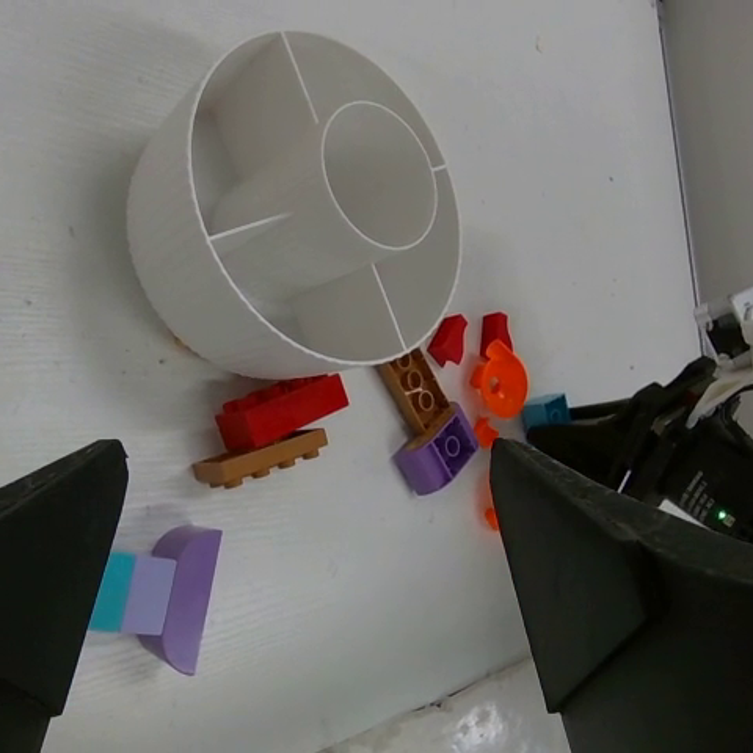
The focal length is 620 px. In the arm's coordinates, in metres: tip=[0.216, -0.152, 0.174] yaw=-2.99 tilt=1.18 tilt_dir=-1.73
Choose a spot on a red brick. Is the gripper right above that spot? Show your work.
Red brick: at (280, 411)
Spot straight below the gripper: (99, 476)
Offset right in the picture ≈ 0.079 m
Offset up in the picture ≈ 0.032 m
Picture right, in the arm's axes = (cos(yaw), sin(yaw)) = (cos(-2.99), sin(-2.99)) = (-0.989, -0.151)
Picture up, in the arm's axes = (-sin(yaw), cos(yaw)) = (0.151, -0.989)
Move = offset right * picture right + offset up * picture up = 0.079 * (-0.989, -0.151) + 0.032 * (0.151, -0.989) = (-0.073, -0.044) m
New position = tip + move = (0.216, -0.152) + (-0.073, -0.044) = (0.143, -0.196) m
Length of the move = sqrt((-0.073)^2 + (-0.044)^2) = 0.085 m
Lined up (within 0.02 m)? 0.085 >= 0.02, so no
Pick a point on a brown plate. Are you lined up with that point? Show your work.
Brown plate: at (261, 458)
Spot straight below the gripper: (99, 476)
Offset right in the picture ≈ 0.069 m
Offset up in the picture ≈ 0.009 m
Picture right, in the arm's axes = (cos(yaw), sin(yaw)) = (cos(-2.99), sin(-2.99)) = (-0.989, -0.151)
Picture up, in the arm's axes = (-sin(yaw), cos(yaw)) = (0.151, -0.989)
Move = offset right * picture right + offset up * picture up = 0.069 * (-0.989, -0.151) + 0.009 * (0.151, -0.989) = (-0.067, -0.019) m
New position = tip + move = (0.216, -0.152) + (-0.067, -0.019) = (0.149, -0.171) m
Length of the move = sqrt((-0.067)^2 + (-0.019)^2) = 0.070 m
Lined up (within 0.02 m)? 0.070 >= 0.02, so no
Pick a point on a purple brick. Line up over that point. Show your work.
Purple brick: at (435, 452)
Spot straight below the gripper: (99, 476)
Offset right in the picture ≈ 0.199 m
Offset up in the picture ≈ 0.017 m
Picture right, in the arm's axes = (cos(yaw), sin(yaw)) = (cos(-2.99), sin(-2.99)) = (-0.989, -0.151)
Picture up, in the arm's axes = (-sin(yaw), cos(yaw)) = (0.151, -0.989)
Move = offset right * picture right + offset up * picture up = 0.199 * (-0.989, -0.151) + 0.017 * (0.151, -0.989) = (-0.194, -0.047) m
New position = tip + move = (0.216, -0.152) + (-0.194, -0.047) = (0.022, -0.199) m
Length of the move = sqrt((-0.194)^2 + (-0.047)^2) = 0.200 m
Already lined up (within 0.02 m)? 0.200 >= 0.02, so no
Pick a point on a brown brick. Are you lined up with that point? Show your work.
Brown brick: at (413, 386)
Spot straight below the gripper: (99, 476)
Offset right in the picture ≈ 0.196 m
Offset up in the picture ≈ 0.061 m
Picture right, in the arm's axes = (cos(yaw), sin(yaw)) = (cos(-2.99), sin(-2.99)) = (-0.989, -0.151)
Picture up, in the arm's axes = (-sin(yaw), cos(yaw)) = (0.151, -0.989)
Move = offset right * picture right + offset up * picture up = 0.196 * (-0.989, -0.151) + 0.061 * (0.151, -0.989) = (-0.185, -0.090) m
New position = tip + move = (0.216, -0.152) + (-0.185, -0.090) = (0.031, -0.242) m
Length of the move = sqrt((-0.185)^2 + (-0.090)^2) = 0.206 m
Lined up (within 0.02 m)? 0.206 >= 0.02, so no
